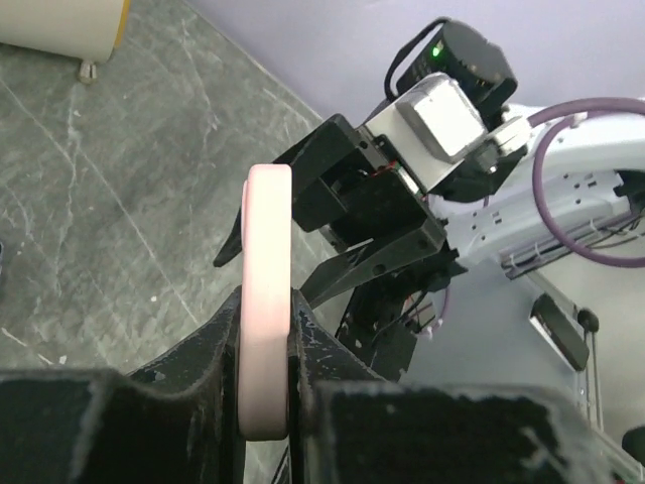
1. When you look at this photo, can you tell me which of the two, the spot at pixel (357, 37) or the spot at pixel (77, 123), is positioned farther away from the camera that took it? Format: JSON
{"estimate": "spot at pixel (357, 37)"}
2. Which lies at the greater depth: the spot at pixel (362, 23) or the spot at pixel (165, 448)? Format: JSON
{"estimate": "spot at pixel (362, 23)"}
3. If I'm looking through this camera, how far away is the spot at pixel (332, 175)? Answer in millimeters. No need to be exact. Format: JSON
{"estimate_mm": 292}
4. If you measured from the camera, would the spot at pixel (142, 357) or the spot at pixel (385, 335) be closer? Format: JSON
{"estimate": "spot at pixel (142, 357)"}
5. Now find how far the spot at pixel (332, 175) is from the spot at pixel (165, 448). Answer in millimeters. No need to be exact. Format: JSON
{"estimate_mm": 251}
